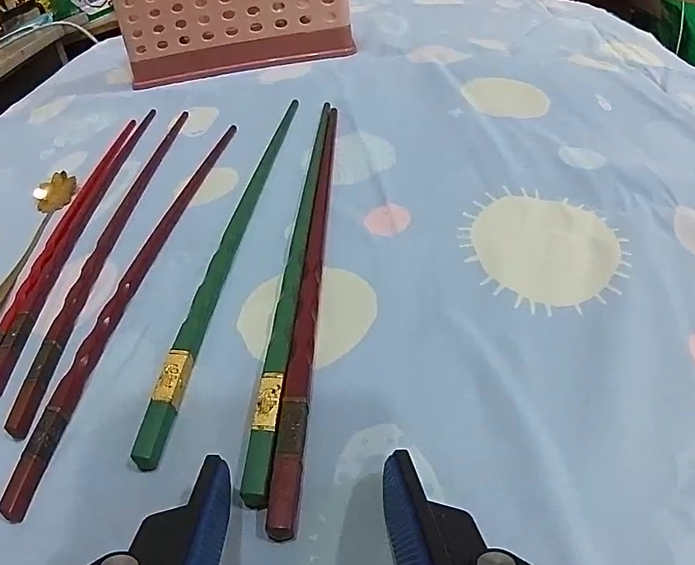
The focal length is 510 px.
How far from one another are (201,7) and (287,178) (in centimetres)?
20.8

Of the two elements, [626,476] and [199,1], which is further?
[199,1]

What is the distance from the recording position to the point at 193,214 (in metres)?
0.223

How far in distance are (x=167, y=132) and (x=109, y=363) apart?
187 millimetres

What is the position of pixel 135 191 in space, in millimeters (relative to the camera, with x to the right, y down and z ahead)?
(-108, -49, 246)

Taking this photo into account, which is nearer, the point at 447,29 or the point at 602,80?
the point at 602,80

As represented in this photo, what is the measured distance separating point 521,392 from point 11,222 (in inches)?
10.94

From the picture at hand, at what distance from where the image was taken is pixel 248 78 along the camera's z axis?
346 millimetres

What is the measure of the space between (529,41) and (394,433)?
14.77 inches

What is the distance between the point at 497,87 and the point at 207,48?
22.0cm

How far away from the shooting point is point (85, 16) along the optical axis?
69.7 cm

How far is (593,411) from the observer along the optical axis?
132mm

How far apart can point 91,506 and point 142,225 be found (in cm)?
13.8

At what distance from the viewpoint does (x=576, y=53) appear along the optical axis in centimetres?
35.8

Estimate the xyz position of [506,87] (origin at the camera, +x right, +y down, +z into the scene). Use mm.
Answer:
(100, -124, 296)

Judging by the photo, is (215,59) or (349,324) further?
(215,59)

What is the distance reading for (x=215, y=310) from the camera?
175 mm

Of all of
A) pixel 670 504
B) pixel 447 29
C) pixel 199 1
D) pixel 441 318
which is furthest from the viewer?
pixel 447 29

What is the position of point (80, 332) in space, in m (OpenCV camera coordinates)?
(-0.101, 0.017, 0.175)

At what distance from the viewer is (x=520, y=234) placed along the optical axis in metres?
0.191

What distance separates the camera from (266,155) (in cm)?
25.1

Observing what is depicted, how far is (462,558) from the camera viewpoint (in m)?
0.076

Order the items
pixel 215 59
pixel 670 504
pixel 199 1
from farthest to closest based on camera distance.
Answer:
pixel 215 59 > pixel 199 1 > pixel 670 504
